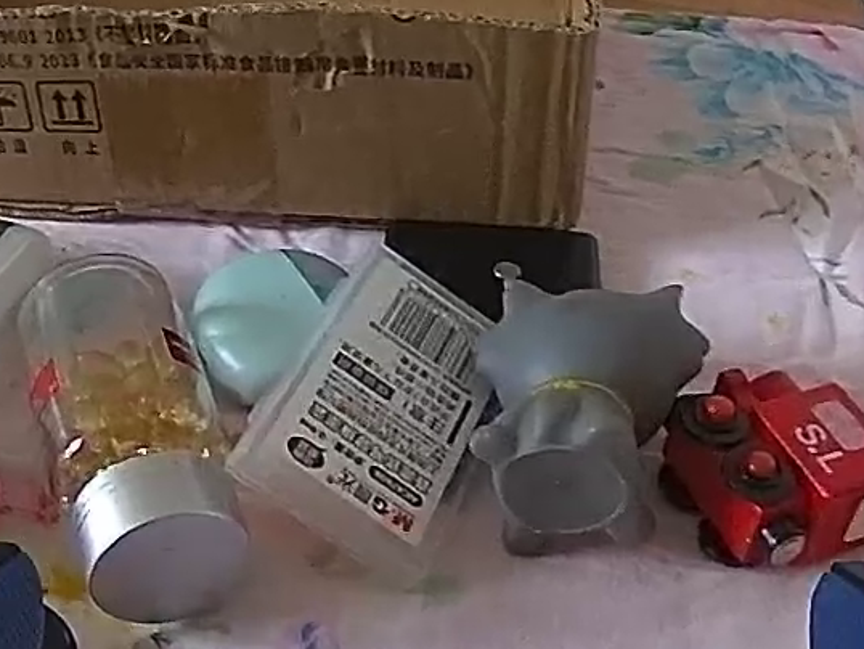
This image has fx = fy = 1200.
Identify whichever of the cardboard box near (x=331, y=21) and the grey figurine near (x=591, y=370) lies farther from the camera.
My answer is the cardboard box.
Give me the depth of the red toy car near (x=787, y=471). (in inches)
About 11.2 inches from the camera.
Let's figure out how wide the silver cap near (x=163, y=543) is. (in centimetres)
3.6 centimetres
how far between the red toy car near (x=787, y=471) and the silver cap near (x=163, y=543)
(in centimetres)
It's about 15.0 centimetres.
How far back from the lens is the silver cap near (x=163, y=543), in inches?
Somewhere near 10.1 inches.
